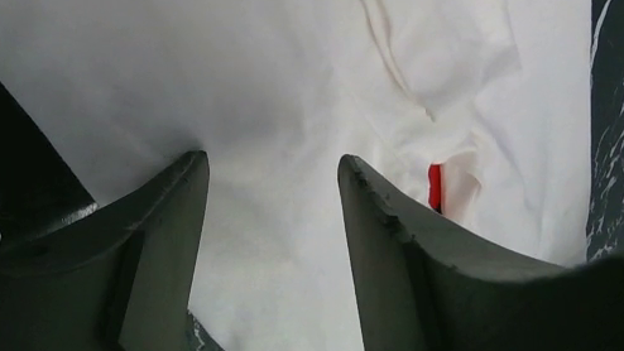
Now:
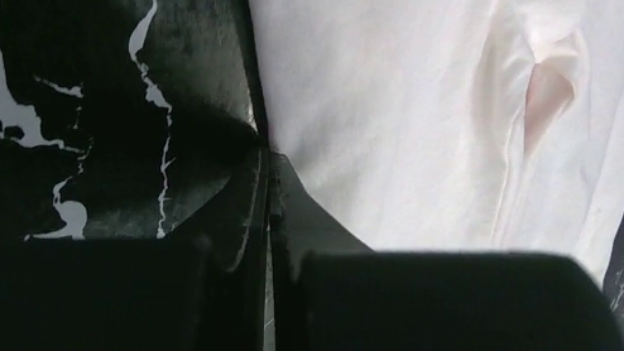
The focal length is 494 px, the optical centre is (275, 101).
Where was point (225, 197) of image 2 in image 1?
on the gripper
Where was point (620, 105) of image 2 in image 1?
[526, 168]
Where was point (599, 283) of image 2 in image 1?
on the gripper
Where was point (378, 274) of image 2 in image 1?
on the gripper
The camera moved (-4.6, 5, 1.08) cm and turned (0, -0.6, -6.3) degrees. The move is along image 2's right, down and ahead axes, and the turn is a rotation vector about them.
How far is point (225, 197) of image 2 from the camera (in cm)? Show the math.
Match in image 1: it moves with the camera, so can't triangulate
Depth ≈ 10.2 cm
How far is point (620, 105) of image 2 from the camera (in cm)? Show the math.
Match in image 1: (526, 168)
Lens distortion: small
With the camera's turn undone = (526, 168) rotated by (0, 0.6, 6.3) degrees = (524, 196)
Disparity in x = 524 - 620 = -96 px
Pixels from centre = 524 - 275 = 249 px
Depth = (focal length · move right - pixels from centre · move ahead) / disparity = (494 · (-4.6) - 249 · 1.08) / (-96) = (-2272.4 - 268.92) / (-96) = -2541.32 / (-96) = 26.5 cm
